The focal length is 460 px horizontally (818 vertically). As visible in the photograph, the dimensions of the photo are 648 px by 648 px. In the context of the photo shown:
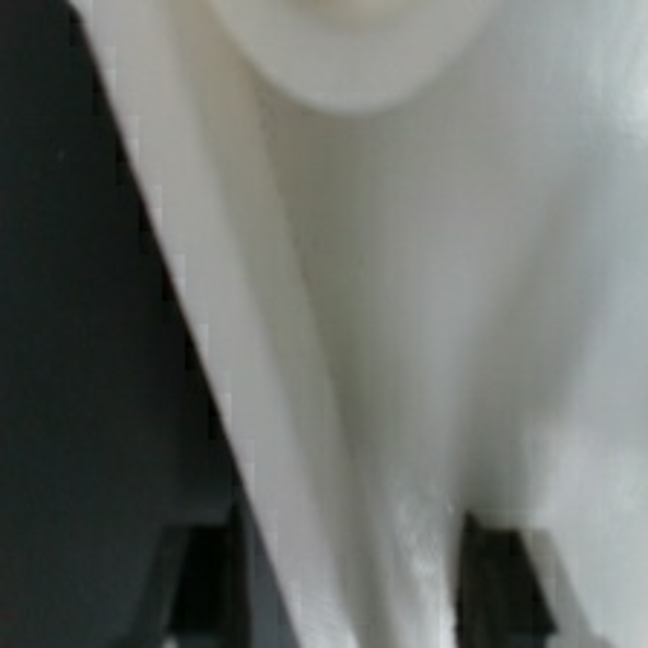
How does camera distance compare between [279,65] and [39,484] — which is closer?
[279,65]

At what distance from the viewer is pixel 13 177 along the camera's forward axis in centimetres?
7.6

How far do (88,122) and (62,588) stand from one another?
5.8 cm

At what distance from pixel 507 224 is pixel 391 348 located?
0.075 feet

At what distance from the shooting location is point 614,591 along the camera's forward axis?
0.313 ft

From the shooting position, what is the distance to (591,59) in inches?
2.79

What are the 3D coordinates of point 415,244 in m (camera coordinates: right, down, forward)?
(0.015, -0.007, 0.078)

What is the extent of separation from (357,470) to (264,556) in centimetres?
2.2

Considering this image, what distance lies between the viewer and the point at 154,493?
91mm

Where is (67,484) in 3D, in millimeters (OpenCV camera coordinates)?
(-52, 18, 91)

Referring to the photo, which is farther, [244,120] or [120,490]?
[120,490]

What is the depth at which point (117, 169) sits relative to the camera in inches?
2.96

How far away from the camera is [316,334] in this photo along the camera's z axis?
8.1cm

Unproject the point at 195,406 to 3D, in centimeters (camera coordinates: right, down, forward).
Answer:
(-2.5, 0.9, 8.6)

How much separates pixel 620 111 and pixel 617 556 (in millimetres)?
52

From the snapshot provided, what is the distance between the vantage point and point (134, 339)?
83 mm

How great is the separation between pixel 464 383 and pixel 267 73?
4.6cm

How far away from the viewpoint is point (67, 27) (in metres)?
0.07

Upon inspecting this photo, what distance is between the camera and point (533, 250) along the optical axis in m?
0.08

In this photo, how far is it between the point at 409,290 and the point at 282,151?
0.03 metres
